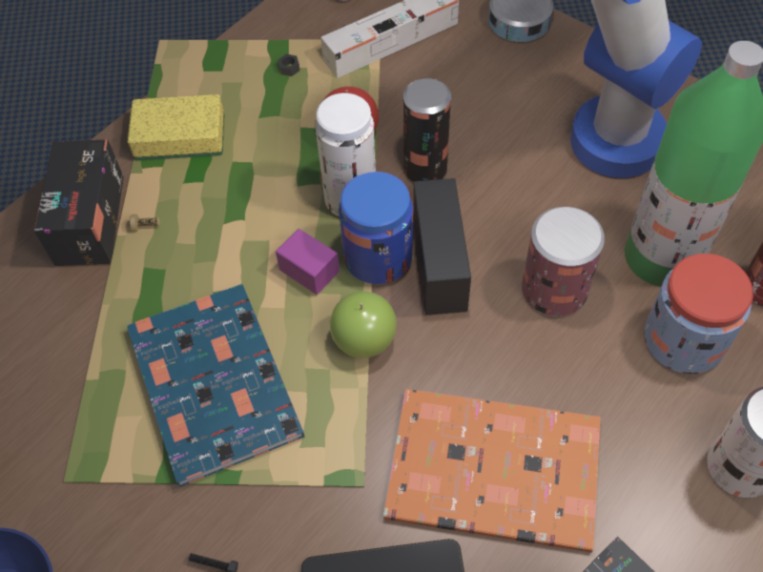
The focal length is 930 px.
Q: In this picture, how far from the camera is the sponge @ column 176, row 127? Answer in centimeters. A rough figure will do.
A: About 113 centimetres from the camera.
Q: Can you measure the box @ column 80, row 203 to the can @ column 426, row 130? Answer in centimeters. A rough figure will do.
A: Roughly 39 centimetres.
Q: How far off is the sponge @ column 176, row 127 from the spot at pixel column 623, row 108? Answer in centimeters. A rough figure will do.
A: Around 53 centimetres, point to point.
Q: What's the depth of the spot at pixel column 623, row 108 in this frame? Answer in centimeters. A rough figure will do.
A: About 105 centimetres.
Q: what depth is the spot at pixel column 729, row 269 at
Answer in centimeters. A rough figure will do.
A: I'd say 92 centimetres.
